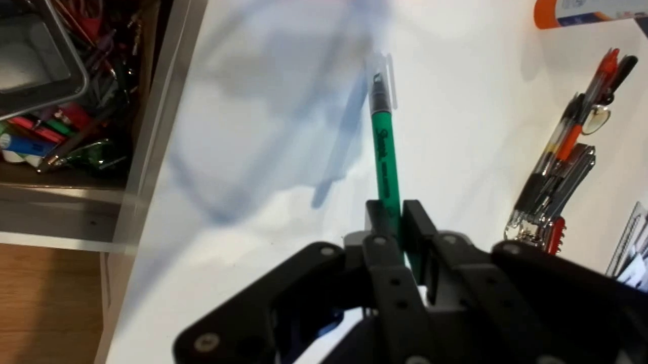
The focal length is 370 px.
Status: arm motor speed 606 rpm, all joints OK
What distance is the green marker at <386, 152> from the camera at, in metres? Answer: 0.181
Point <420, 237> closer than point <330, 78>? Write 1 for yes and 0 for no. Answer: 1
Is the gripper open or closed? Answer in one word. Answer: Closed
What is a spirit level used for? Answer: A spirit level is used to check whether a surface is perfectly horizontal or vertical.
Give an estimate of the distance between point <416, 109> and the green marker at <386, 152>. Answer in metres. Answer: 0.094
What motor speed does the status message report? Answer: The reported arm motor speed is 606 rpm.
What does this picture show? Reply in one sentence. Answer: A black robotic gripper is holding a green pen or marker over a white tabletop, with an open drawer of stationery on the left and more pens on the right.
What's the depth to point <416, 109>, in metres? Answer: 0.260
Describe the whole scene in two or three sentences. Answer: A black gripper reaches in from the bottom of the view and holds a green pen or marker above a white surface. An open drawer on the left is full of pens and other small items, with wooden flooring visible below it. On the right are a cluster of pens and tools and part of an orange-capped object.
